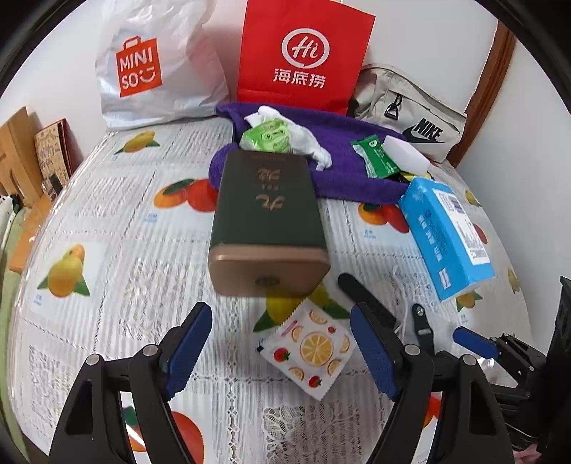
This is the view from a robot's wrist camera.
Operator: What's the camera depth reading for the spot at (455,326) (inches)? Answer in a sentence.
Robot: I'd estimate 7.5 inches.
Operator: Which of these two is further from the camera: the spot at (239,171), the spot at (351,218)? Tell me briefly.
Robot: The spot at (351,218), I'd say.
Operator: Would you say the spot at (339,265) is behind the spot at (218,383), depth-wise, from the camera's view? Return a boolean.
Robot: True
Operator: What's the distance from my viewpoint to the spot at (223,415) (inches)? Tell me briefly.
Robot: Roughly 4.7 inches.
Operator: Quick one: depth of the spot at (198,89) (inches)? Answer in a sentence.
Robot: I'd estimate 11.0 inches.
